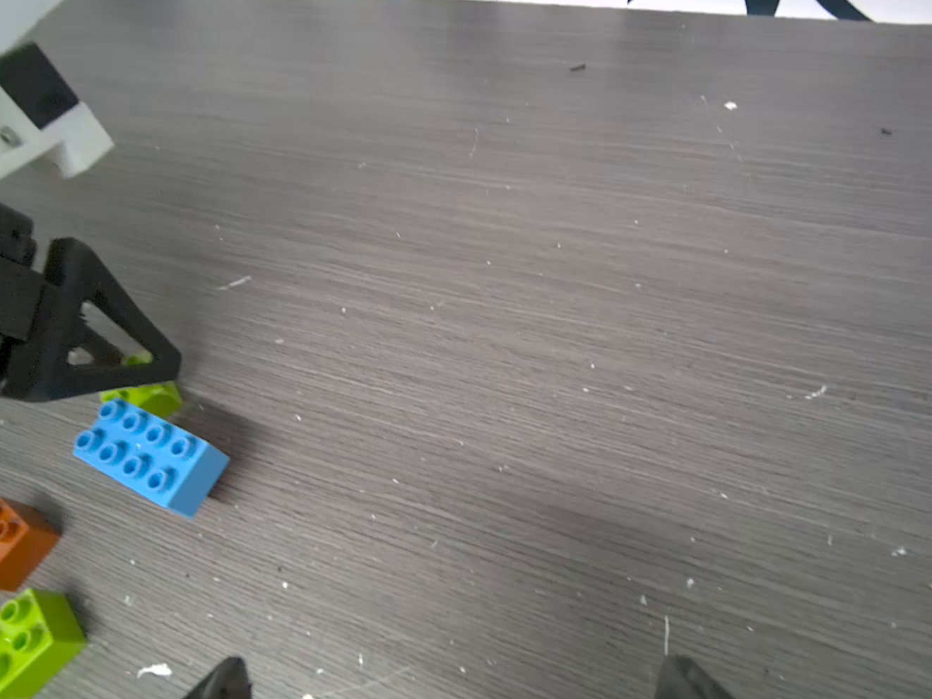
From the orange brick at (8, 538), in which camera directions and by how much does the lime green brick at (32, 639) lie? Left/right, up/down, forward/back please. Answer: 35 millimetres right, 35 millimetres down, 25 millimetres back
Picture the camera frozen in place: which way must the blue brick at (135, 447) move to reach the horizontal centre of the image? Answer: right
Relative to the lime green brick at (32, 639), is the blue brick at (135, 447) up or down in the image? Answer: up
